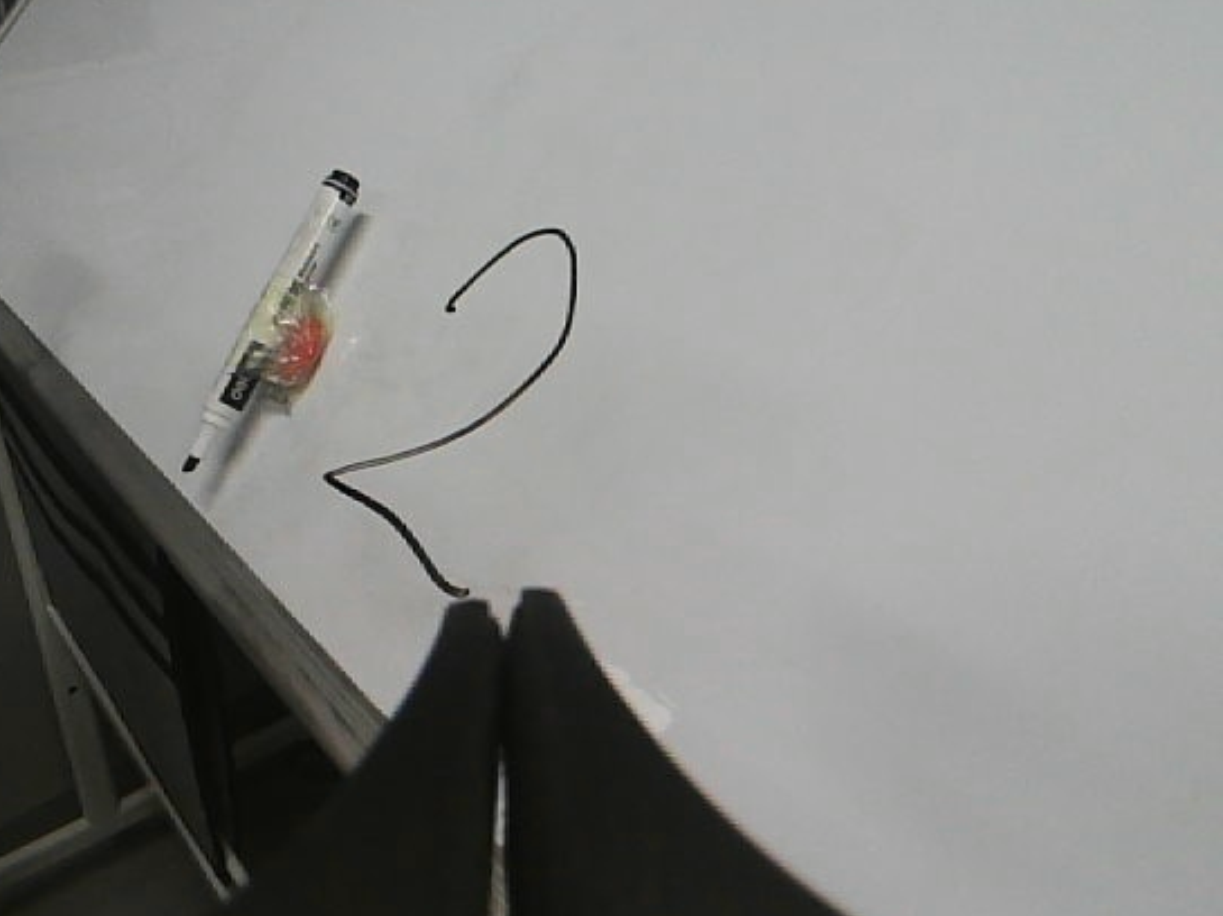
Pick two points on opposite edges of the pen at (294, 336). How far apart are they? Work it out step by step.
Actual size ≈ 3.0 cm
Edge pixels: (252, 314), (319, 350)
Size in the image = √((319 − 252)² + (350 − 314)²) = 76 px
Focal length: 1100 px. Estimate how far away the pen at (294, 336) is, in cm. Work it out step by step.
Depth = focal length × actual size ÷ size in the image = 1100 × 3.0 ÷ 76 = 43.4 cm
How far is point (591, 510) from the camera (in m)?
0.34
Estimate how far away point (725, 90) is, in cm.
38.0
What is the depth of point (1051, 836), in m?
0.23
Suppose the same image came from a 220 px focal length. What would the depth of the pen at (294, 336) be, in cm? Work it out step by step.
Depth = focal length × actual size ÷ size in the image = 220 × 3.0 ÷ 76 = 8.7 cm
